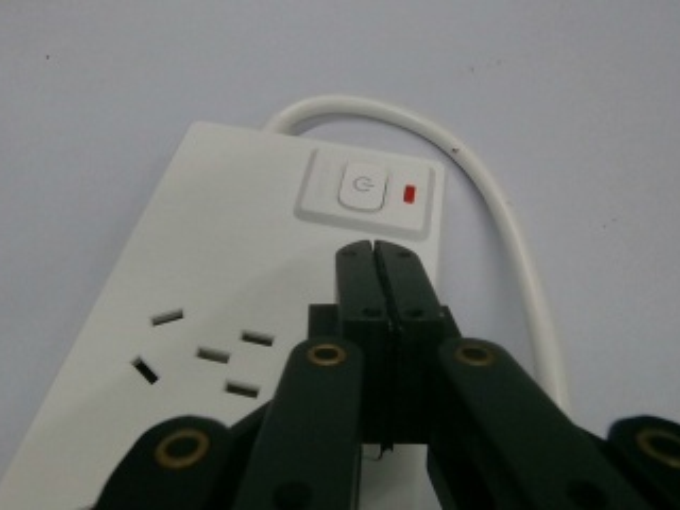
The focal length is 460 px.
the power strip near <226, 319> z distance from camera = 11.4 cm
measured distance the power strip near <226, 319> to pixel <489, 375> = 6.8 cm
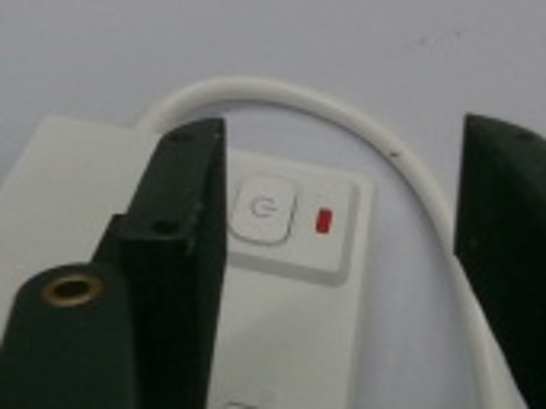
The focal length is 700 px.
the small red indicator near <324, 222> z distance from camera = 15.7 cm
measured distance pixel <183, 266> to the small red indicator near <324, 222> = 8.2 cm
